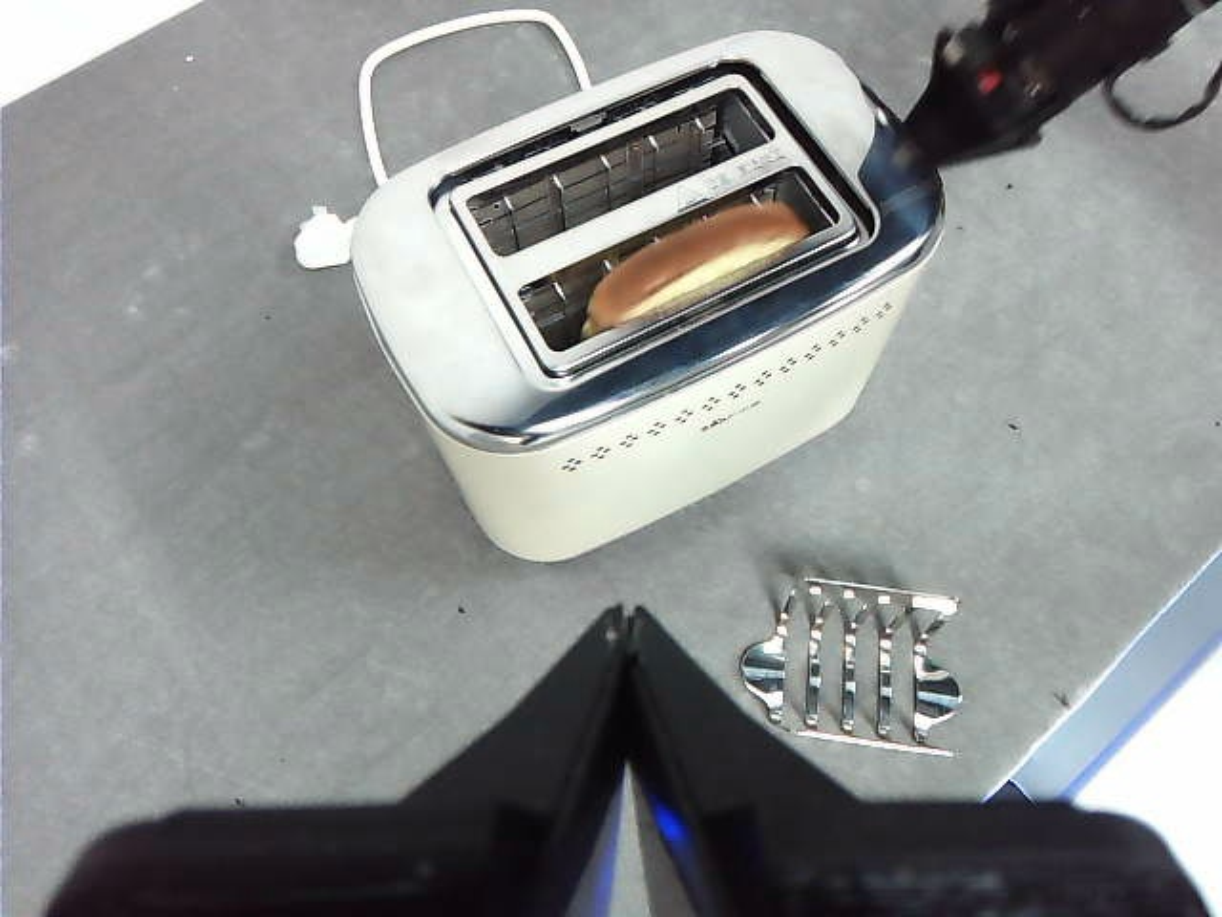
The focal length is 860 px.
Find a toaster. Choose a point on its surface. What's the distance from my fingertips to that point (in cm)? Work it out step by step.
Where the fingertips would meet: pixel (624, 634), depth ≈ 13.3 cm
Toaster: pixel (569, 438), depth ≈ 34.4 cm
Forward = object depth - fingertip depth = 34.4 - 13.3 = 21.1 cm
Right of the fingertips ≈ -2.2 cm
Down from the fingertips ≈ -3.5 cm
Straight-line distance = sqrt(forward^2 + right^2 + down^2) = sqrt(21.1^2 + (-2.2)^2 + (-3.5)^2) = 21.5 cm
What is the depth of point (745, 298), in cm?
35.9
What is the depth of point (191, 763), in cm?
46.1
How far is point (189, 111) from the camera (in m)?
0.645
